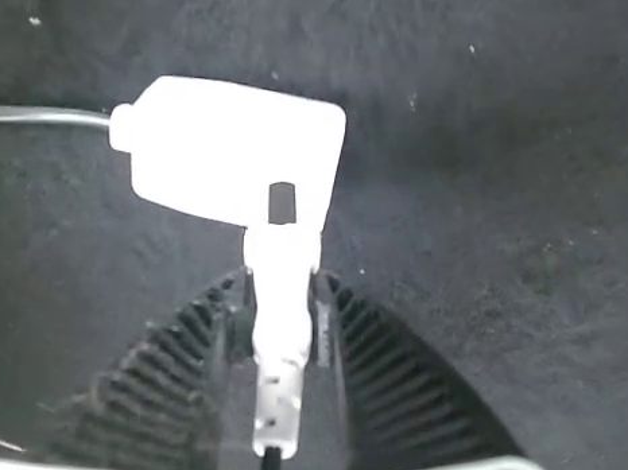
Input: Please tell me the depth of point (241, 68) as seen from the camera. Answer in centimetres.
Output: About 14.8 cm.
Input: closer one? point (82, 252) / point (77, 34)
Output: Point (77, 34) is in front.
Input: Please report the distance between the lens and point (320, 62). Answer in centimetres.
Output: Roughly 14.6 cm.
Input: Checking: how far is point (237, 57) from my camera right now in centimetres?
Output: 14.7 cm, roughly.
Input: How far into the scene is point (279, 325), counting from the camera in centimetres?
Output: About 12.3 cm.
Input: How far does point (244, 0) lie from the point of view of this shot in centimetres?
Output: Looks like 13.8 cm.
